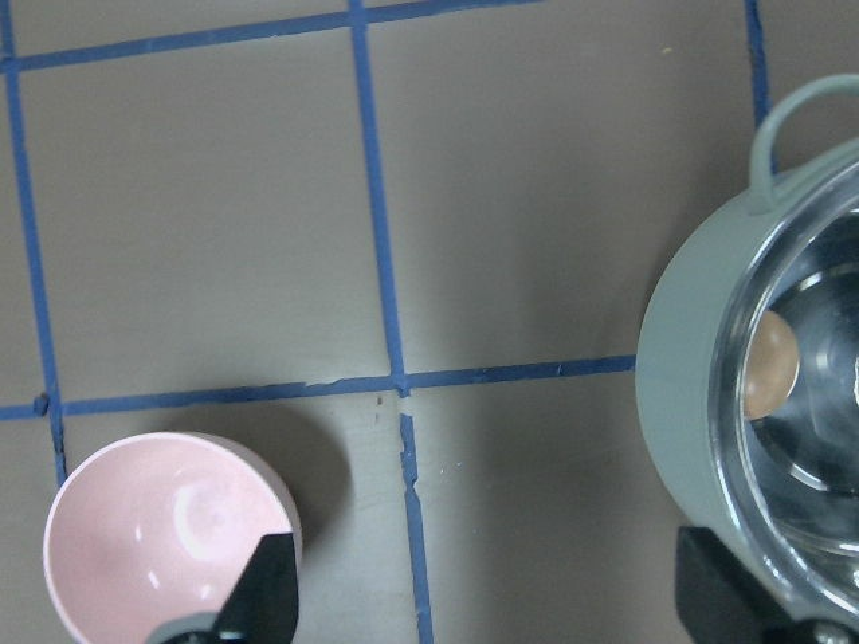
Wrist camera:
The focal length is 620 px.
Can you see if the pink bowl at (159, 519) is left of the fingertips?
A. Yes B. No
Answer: A.
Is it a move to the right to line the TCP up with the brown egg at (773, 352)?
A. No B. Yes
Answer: B.
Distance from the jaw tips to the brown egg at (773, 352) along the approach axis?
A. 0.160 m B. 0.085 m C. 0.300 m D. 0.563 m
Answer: A.
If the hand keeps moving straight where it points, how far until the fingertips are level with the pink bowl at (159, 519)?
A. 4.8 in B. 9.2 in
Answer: B.
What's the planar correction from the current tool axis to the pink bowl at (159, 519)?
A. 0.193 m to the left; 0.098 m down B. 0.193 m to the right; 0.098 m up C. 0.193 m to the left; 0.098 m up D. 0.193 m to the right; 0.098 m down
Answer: A.
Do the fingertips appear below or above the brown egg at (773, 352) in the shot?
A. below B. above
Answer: A.
